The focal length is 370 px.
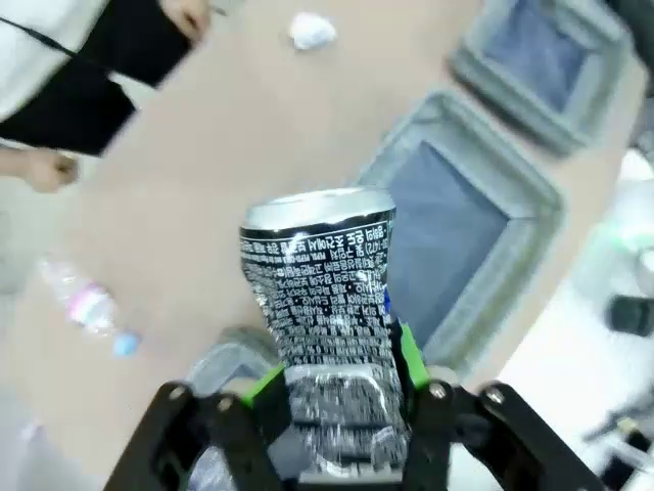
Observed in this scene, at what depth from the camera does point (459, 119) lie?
39.7cm

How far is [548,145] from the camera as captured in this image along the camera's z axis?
0.439 m

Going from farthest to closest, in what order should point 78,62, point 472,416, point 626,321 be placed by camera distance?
1. point 626,321
2. point 78,62
3. point 472,416

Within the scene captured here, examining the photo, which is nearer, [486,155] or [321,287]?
[321,287]

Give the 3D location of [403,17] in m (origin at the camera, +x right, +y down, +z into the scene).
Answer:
(0.103, -0.335, 0.454)

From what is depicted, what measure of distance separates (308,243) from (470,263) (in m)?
0.380

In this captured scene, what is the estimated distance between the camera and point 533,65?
458 mm

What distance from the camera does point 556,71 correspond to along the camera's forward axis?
0.462 m

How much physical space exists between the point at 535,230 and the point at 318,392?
417mm

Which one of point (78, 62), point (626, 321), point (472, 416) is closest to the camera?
point (472, 416)

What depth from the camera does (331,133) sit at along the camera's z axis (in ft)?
1.444

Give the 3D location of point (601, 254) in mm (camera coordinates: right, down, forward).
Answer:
(541, 6, 605)

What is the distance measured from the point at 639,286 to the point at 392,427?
81.3 cm

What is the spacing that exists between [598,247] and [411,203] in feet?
1.538

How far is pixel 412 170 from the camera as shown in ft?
1.440

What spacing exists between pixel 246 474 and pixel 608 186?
0.623 meters

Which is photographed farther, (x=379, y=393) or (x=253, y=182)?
(x=253, y=182)

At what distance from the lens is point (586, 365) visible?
0.596 metres

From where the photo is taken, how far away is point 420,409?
10.0cm

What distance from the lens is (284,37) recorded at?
0.439 m

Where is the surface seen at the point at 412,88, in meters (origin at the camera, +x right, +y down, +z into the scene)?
(0.107, -0.214, 0.450)

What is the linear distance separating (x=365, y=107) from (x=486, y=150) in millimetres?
160

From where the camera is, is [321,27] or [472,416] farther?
[321,27]
